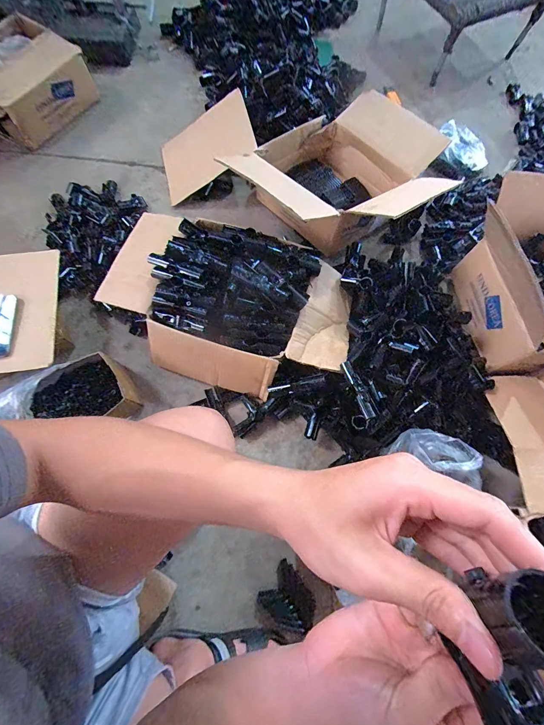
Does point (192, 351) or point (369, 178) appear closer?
point (192, 351)

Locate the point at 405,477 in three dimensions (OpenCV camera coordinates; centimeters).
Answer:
(7.0, 6.0, 16.6)

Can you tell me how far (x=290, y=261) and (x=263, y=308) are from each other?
0.446 ft

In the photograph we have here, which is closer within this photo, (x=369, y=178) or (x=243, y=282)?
(x=243, y=282)

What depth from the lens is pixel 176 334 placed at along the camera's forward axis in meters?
0.699

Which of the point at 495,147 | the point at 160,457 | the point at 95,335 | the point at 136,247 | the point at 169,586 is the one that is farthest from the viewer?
the point at 495,147

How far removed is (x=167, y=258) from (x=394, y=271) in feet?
1.789

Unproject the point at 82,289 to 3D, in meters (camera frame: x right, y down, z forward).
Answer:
(-0.510, -0.197, 0.833)

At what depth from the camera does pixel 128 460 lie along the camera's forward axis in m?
0.245

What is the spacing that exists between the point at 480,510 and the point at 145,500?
222 mm

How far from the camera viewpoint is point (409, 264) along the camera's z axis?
2.480 ft

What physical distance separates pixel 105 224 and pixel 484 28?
1.461 m

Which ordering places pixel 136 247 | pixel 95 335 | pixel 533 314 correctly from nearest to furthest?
1. pixel 533 314
2. pixel 136 247
3. pixel 95 335

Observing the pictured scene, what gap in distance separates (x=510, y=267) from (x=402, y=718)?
0.819 meters

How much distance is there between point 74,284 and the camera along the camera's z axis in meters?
0.834

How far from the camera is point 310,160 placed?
38.08 inches

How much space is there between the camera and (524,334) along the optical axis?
672 mm

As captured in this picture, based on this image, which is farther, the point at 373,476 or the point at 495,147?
the point at 495,147

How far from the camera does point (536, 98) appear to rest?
1138 mm

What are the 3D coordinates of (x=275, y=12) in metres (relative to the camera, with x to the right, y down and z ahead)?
(0.013, -1.321, 1.153)

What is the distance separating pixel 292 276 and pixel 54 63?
1.027 metres

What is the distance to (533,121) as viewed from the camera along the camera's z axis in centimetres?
110.0

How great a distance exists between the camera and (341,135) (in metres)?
0.930
